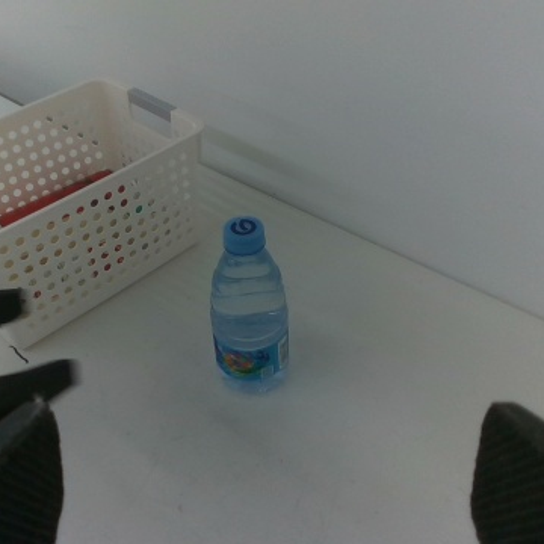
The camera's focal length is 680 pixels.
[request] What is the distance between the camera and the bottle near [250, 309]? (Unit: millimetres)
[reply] 533
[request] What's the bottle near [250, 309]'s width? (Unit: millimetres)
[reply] 60
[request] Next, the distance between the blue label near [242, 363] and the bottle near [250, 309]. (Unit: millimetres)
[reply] 58
